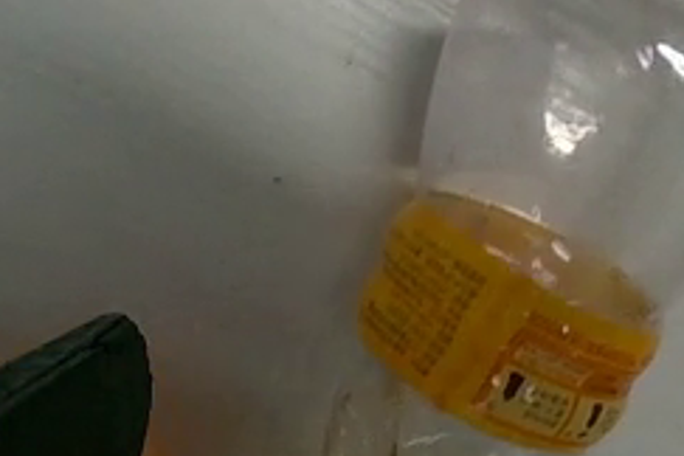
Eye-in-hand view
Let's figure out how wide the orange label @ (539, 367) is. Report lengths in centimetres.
5.1 cm
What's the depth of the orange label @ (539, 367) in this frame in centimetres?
19.4 cm
